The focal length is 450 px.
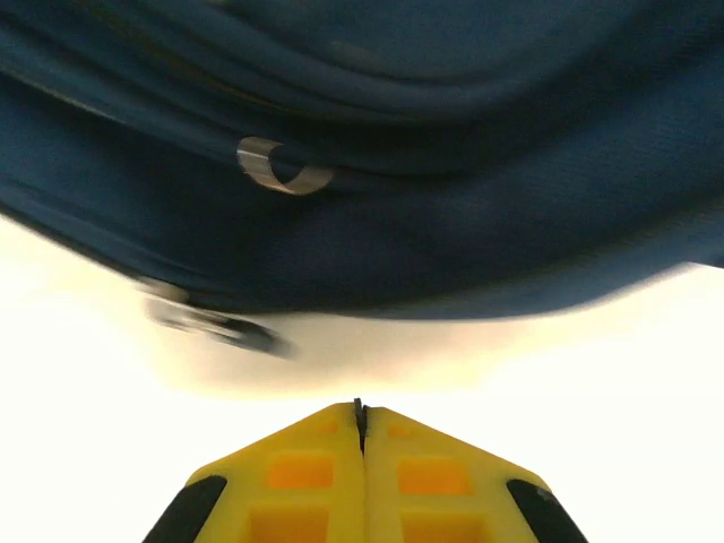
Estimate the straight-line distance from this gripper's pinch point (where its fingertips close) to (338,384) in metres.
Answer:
0.030

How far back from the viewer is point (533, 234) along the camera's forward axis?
0.322 ft

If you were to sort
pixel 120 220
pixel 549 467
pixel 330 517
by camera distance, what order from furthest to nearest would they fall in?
pixel 549 467, pixel 120 220, pixel 330 517

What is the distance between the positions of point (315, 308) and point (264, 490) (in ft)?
0.174

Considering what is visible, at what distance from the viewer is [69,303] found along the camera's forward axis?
0.361 feet

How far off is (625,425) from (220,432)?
4.84 inches

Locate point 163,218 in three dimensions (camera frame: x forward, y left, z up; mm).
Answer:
(104, 46, 12)

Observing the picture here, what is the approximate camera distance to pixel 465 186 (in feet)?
0.325

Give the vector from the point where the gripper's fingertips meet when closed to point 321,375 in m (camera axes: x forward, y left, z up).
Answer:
(0.028, 0.012, 0.005)

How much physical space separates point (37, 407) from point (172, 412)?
0.107 ft

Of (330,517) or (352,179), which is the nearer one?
(330,517)

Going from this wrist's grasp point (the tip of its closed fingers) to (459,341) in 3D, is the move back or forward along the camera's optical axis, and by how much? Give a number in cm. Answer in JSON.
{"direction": "forward", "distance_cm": 3.3}

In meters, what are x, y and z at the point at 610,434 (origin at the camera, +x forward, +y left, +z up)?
(0.138, -0.079, -0.051)

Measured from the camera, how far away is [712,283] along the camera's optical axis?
0.454 feet

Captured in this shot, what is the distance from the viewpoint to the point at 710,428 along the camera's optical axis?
144 millimetres

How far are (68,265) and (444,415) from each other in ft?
0.354

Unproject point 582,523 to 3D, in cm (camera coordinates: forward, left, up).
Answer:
(14.1, -7.1, -8.0)

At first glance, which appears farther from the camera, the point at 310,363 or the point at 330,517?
the point at 310,363

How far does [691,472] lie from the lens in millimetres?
145

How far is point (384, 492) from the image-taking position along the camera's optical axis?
6.0 centimetres

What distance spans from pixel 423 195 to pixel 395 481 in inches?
2.41

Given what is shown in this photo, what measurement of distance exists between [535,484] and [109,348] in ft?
0.337

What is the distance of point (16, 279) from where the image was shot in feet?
0.353

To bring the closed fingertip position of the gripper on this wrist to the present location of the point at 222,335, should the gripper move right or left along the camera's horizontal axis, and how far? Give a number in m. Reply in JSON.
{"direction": "left", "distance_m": 0.038}

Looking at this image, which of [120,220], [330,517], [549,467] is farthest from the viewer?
[549,467]

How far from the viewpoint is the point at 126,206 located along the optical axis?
0.335 feet
